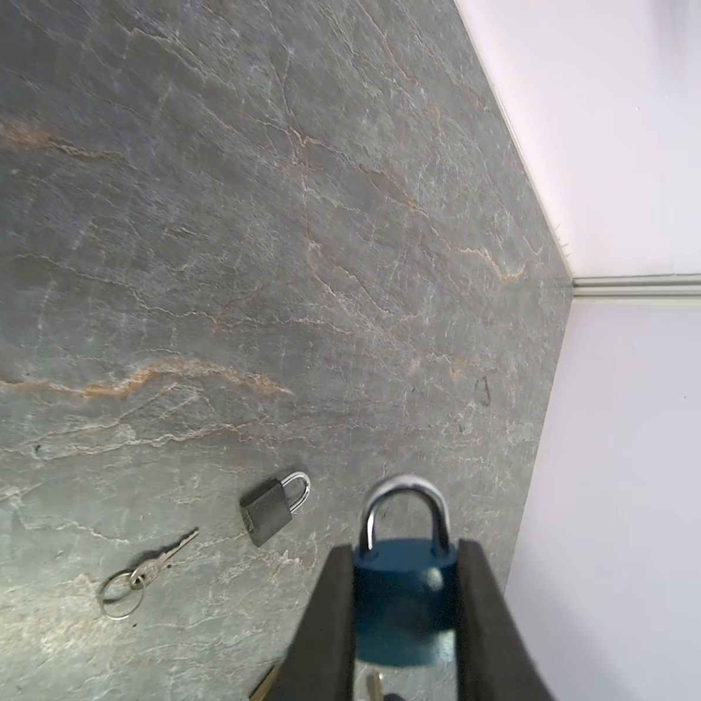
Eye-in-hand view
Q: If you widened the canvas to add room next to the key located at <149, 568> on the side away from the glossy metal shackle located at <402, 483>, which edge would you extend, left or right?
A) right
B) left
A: B
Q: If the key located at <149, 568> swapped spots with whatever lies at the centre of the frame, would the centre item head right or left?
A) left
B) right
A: A
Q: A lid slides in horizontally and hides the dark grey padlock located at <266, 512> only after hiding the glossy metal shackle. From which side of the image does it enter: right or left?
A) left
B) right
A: B
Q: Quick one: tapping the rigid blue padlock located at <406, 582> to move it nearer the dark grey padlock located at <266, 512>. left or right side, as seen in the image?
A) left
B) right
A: B
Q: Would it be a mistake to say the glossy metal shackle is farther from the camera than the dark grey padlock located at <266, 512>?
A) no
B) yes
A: B
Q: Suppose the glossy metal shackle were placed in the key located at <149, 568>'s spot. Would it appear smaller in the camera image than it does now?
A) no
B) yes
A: B
